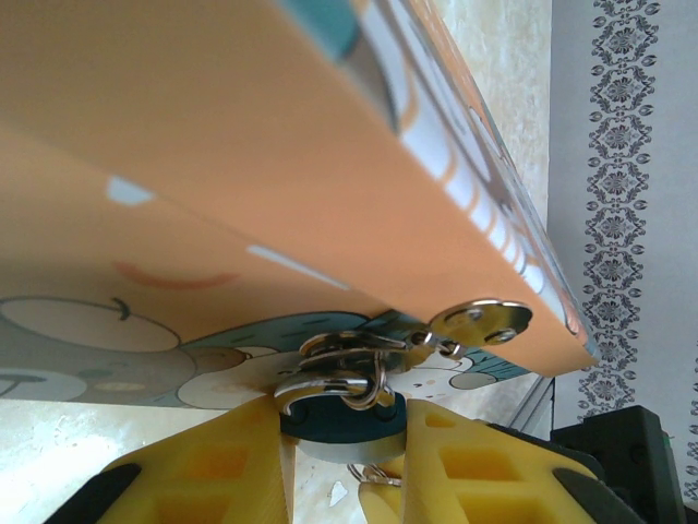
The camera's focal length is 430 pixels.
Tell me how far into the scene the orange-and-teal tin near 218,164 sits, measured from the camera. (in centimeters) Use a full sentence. The orange-and-teal tin near 218,164 has a depth from the camera of 3.4 cm.
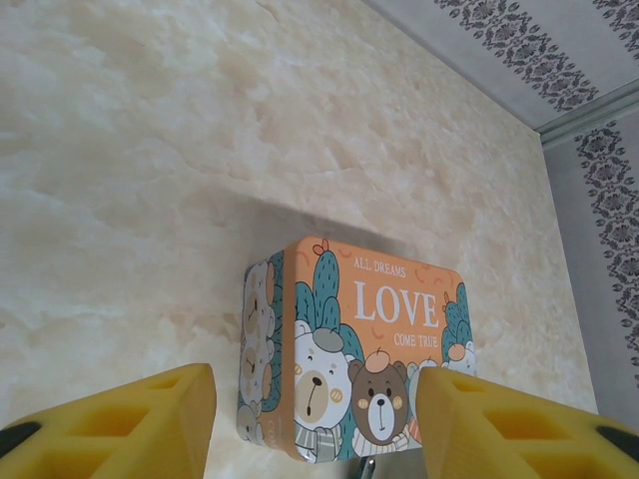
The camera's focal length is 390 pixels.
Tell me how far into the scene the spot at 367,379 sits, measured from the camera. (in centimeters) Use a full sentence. The spot at 367,379 has a depth from the camera of 24.2 cm.
